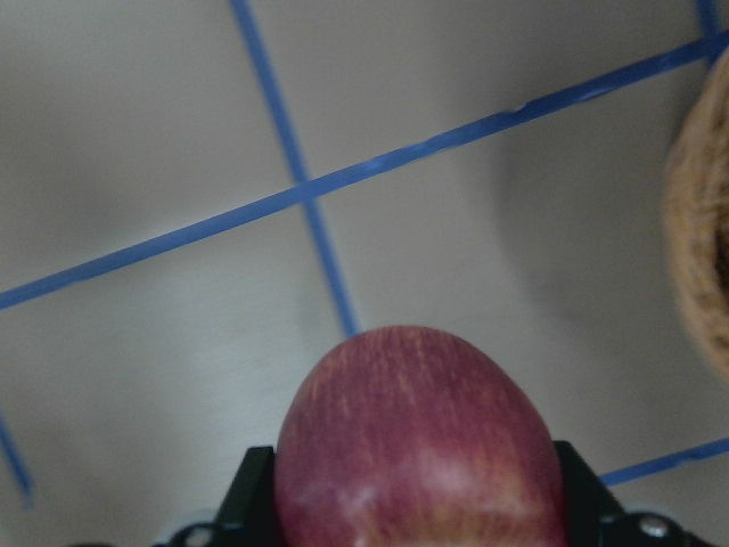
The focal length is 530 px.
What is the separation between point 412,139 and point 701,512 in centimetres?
30.6

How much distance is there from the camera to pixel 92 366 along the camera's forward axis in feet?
1.11

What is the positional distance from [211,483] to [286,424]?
9.07 inches

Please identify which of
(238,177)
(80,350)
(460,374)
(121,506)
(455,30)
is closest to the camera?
(460,374)

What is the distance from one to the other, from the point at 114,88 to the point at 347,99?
5.28 inches

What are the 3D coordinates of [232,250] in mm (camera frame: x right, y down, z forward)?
(-81, -14, 319)

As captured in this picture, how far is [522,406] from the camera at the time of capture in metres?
0.15

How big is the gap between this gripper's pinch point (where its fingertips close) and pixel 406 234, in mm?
174

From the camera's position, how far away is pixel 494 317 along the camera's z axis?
0.32 m

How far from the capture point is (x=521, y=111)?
29.8 centimetres

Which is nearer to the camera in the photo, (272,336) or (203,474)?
(272,336)

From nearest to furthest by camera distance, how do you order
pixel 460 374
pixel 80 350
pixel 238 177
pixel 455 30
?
pixel 460 374 < pixel 455 30 < pixel 238 177 < pixel 80 350

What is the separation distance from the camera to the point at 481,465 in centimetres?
13.0

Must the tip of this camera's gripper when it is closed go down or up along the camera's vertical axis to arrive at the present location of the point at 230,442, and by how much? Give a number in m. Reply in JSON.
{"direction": "down", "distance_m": 0.053}

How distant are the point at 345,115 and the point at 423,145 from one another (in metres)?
0.05

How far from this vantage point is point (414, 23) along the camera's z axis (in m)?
0.29

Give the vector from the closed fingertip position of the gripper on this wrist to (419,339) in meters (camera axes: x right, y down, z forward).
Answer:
(0.005, -0.037, 0.005)

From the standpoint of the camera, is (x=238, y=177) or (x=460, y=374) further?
(x=238, y=177)

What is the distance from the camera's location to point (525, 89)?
0.29m

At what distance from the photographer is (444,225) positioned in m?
0.31

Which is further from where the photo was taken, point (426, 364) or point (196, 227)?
point (196, 227)

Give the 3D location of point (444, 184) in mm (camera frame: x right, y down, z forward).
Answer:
(45, -52, 307)

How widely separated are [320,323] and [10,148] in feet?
0.69

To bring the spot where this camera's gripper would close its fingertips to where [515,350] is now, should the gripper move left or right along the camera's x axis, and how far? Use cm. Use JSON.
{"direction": "right", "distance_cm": 8.0}

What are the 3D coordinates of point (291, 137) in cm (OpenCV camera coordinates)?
(-4.4, -7.8, 30.5)

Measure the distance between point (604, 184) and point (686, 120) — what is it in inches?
2.17

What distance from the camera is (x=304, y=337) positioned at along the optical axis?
32.9cm
